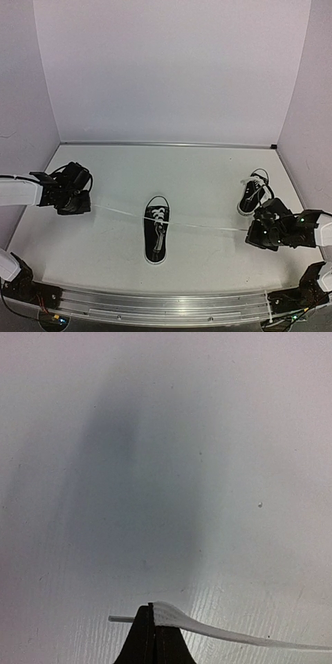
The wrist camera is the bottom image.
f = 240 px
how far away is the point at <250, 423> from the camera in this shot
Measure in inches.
Looks like 7.5 inches.
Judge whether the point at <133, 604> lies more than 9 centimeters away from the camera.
Yep
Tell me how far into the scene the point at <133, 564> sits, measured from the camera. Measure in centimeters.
It's 16.5 centimeters away.
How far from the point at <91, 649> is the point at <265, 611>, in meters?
Around 0.142 meters.
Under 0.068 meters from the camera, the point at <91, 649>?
Nope
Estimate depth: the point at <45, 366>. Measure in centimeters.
The point at <45, 366> sits about 18.8 centimeters away.
